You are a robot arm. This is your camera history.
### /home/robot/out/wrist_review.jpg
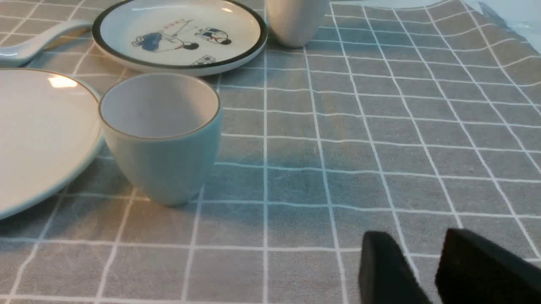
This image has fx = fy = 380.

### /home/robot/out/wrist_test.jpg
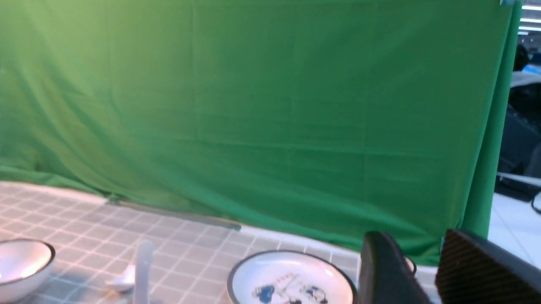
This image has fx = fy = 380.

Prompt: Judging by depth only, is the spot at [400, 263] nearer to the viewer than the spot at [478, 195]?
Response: yes

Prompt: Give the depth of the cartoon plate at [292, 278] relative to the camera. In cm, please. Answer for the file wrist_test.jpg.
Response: approximately 59.2 centimetres

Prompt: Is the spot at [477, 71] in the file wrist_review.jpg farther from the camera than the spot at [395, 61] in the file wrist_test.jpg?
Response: no

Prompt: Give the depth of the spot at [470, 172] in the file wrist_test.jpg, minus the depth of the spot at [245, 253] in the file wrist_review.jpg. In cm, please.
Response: 37.9 centimetres

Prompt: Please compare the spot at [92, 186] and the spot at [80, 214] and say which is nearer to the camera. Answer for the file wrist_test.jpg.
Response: the spot at [80, 214]

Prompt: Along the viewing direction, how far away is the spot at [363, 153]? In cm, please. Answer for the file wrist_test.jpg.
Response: approximately 67.2 centimetres

